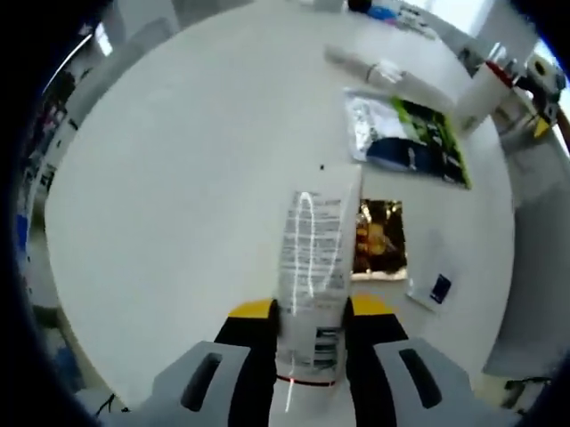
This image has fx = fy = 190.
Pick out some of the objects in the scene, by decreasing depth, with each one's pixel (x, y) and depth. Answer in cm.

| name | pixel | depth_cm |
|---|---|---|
| white tube | [384, 75] | 17.5 |
| green and blue packet | [390, 132] | 16.5 |
| gold foil packet | [380, 253] | 13.4 |

